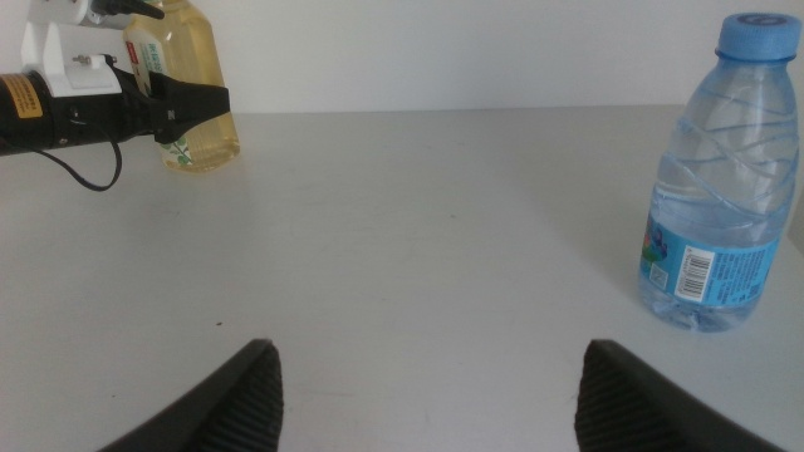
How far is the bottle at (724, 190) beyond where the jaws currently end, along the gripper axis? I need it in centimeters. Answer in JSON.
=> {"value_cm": 17}
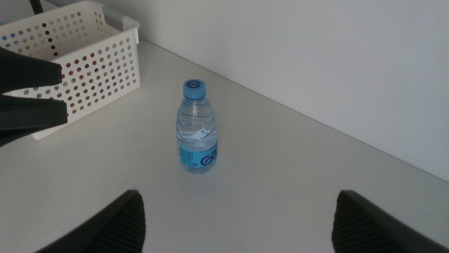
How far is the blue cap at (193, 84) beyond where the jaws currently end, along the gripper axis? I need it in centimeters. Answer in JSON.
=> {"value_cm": 34}
